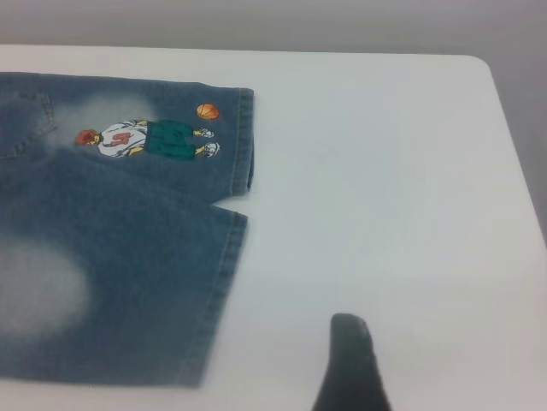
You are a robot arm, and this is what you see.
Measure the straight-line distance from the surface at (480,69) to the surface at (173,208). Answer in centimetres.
46 cm.
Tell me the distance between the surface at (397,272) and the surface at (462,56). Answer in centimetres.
38 cm.
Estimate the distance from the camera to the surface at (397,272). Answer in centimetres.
51 cm.
